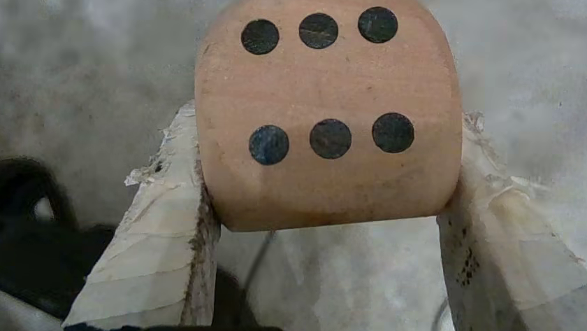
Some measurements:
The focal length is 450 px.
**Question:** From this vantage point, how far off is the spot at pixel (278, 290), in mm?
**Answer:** Roughly 561 mm

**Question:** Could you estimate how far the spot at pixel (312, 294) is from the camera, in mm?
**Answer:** Roughly 563 mm

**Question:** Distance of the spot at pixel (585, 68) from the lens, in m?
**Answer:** Roughly 0.462 m

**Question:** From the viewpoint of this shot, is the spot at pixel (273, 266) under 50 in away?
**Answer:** Yes

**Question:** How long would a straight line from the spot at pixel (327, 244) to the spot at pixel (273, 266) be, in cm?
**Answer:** Roughly 7.1 cm

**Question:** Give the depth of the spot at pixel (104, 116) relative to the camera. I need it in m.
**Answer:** Roughly 0.492 m

